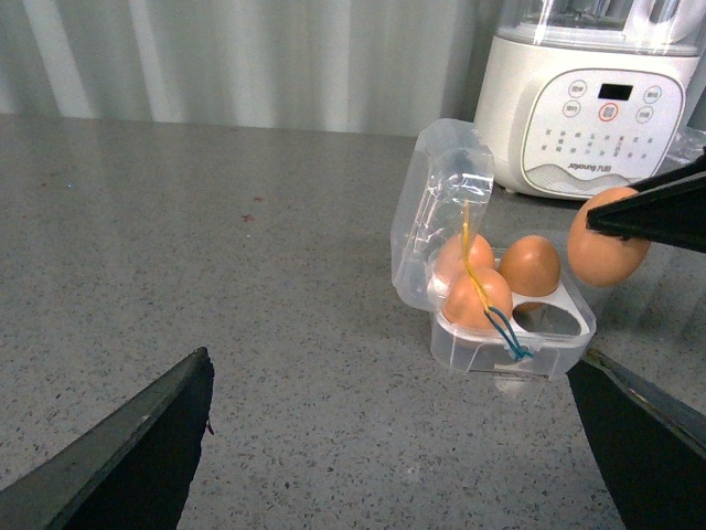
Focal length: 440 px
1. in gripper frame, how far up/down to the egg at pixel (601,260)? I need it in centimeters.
down: 5.0
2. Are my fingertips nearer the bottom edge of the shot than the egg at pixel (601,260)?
yes
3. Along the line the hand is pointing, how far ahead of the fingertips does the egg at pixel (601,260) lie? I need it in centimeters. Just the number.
14.3
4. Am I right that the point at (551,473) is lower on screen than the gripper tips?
yes
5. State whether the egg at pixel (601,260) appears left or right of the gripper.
right
